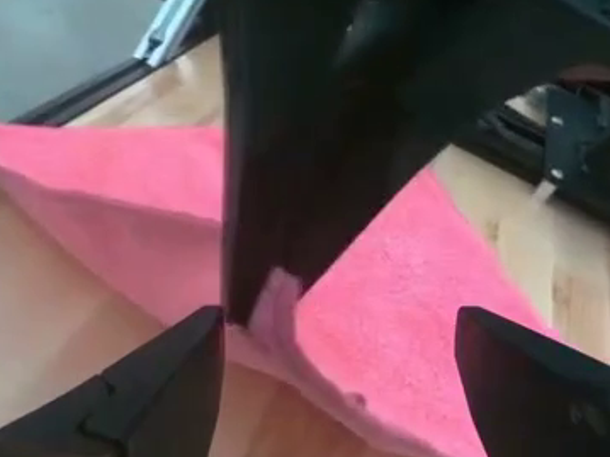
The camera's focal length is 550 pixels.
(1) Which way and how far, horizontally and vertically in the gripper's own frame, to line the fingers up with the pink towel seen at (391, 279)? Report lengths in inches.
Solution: It's 1.7 in to the right and 2.9 in down.
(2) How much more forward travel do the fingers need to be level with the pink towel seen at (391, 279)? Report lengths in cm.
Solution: It's 17.5 cm.
